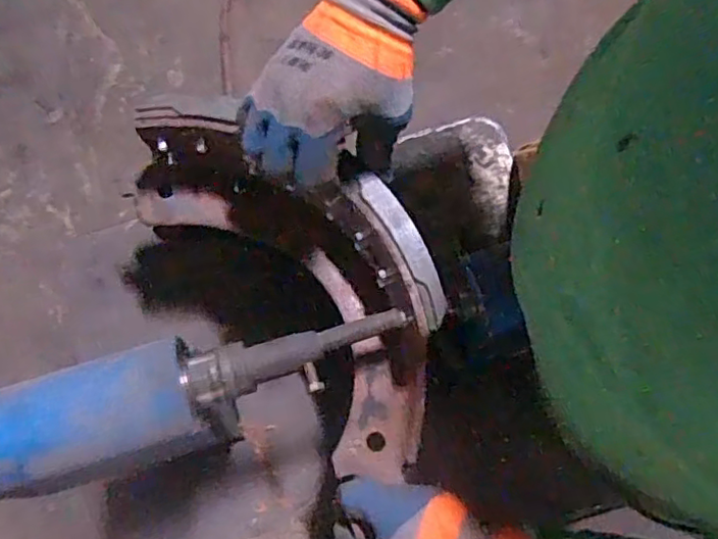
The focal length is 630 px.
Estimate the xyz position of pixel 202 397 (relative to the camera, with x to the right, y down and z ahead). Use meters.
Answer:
(-0.111, 0.091, 0.441)

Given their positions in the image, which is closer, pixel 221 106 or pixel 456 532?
pixel 456 532

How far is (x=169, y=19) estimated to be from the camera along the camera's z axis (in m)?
1.464

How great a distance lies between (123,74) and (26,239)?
430 mm

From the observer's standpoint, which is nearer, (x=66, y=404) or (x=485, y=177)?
(x=66, y=404)

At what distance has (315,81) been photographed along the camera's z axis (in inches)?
15.51

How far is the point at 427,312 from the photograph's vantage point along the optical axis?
44.6 centimetres

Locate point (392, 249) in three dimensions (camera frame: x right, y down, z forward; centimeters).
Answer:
(2.4, -1.4, 46.0)

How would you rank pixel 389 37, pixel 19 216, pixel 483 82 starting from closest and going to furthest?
pixel 389 37 < pixel 19 216 < pixel 483 82

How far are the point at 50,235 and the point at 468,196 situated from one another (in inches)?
42.02

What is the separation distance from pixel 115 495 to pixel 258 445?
0.139m

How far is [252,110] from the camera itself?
0.427 meters

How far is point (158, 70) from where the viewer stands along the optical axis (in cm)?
142.9

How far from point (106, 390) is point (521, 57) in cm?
134.1

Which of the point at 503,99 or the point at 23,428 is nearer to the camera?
the point at 23,428

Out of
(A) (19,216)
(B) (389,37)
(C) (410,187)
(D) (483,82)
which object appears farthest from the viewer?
(D) (483,82)

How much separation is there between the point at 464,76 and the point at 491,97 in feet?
0.272

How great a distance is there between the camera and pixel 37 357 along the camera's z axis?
1317mm

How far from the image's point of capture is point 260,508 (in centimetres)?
59.7

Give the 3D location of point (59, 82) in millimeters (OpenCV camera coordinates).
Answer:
(-732, -458, 1503)

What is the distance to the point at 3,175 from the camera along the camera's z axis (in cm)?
137.5

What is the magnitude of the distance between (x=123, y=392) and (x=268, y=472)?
0.719ft

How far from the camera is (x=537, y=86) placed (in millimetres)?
1527
